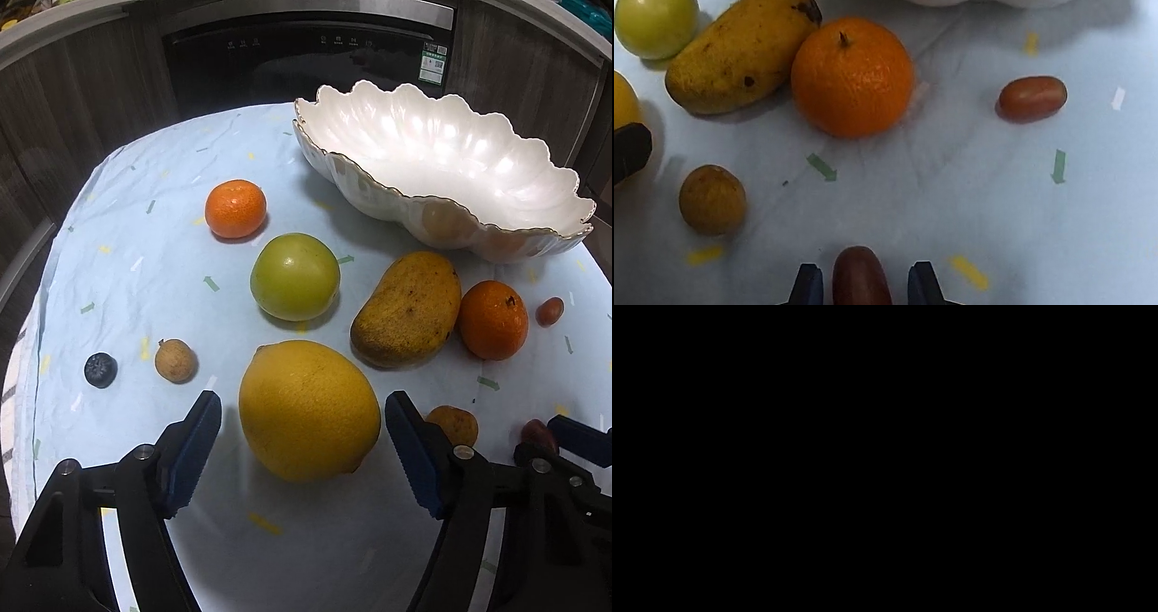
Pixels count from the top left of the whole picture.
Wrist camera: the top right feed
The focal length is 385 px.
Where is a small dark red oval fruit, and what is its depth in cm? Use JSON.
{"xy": [862, 295], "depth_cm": 11.2}
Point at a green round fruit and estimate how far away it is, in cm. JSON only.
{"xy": [656, 14], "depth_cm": 15.6}
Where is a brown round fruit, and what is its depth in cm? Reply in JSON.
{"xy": [711, 197], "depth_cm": 12.8}
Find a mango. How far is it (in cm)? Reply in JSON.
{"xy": [743, 50], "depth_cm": 14.1}
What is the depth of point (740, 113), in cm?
16.4
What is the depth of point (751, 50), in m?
0.141
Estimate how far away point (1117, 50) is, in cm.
15.9
